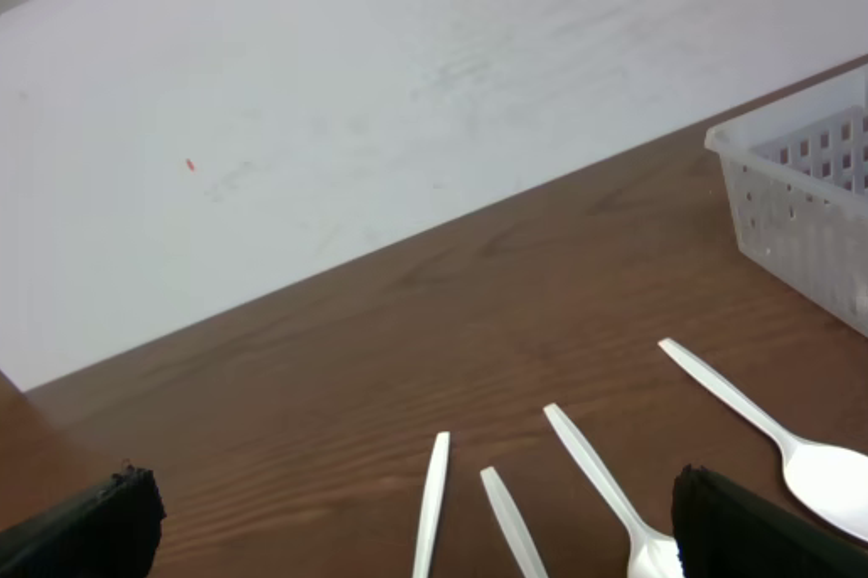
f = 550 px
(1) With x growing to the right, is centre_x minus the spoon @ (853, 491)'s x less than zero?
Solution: yes
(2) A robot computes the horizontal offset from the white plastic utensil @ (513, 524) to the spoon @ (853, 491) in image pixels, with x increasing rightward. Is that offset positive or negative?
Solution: positive
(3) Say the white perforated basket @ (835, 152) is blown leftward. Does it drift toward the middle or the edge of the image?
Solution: the middle
